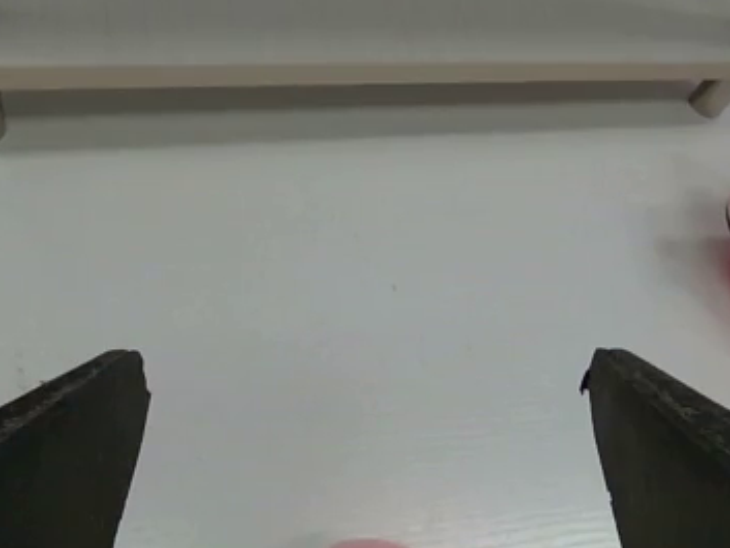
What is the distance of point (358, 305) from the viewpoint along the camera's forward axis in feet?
1.344

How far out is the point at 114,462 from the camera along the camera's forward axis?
13.6 cm

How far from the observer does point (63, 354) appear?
0.361 metres

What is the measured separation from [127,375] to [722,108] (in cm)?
51.2

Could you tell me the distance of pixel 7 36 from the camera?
357 mm

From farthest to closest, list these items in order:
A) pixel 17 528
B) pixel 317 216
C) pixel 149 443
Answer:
pixel 317 216, pixel 149 443, pixel 17 528

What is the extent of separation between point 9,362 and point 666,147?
40.8cm

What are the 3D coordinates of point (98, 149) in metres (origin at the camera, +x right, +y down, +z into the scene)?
(-0.135, -0.063, 0.416)

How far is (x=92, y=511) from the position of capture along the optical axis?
0.411 ft

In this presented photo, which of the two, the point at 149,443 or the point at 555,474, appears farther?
the point at 555,474

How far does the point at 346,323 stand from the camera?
0.403m

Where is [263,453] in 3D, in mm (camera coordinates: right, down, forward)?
(-45, 80, 361)

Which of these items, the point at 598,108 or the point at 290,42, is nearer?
the point at 290,42

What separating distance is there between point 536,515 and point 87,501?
0.959ft

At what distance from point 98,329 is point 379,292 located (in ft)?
0.449

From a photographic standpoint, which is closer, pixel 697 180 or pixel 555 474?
pixel 555 474

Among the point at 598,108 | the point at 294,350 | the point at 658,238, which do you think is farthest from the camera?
the point at 598,108

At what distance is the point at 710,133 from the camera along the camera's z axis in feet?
1.771

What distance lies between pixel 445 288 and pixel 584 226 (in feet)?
0.338

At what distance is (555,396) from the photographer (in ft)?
1.349

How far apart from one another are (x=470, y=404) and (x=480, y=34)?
0.198 m

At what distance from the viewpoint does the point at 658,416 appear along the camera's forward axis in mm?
111

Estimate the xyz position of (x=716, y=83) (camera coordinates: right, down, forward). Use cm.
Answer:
(23.5, -12.7, 53.0)
